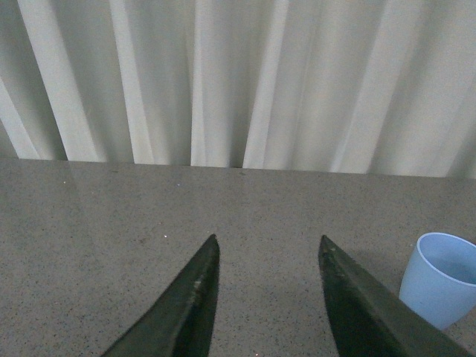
Prompt: Camera-to-blue cup range? Give it in meters. Answer in JSON.
Response: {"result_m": 0.302}

Prompt: Before approaching the blue cup, how far must I move horizontally and vertically to be lined up? Give it in meters. Answer in JSON. Positive means right and down.
Response: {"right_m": 0.198, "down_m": 0.171}

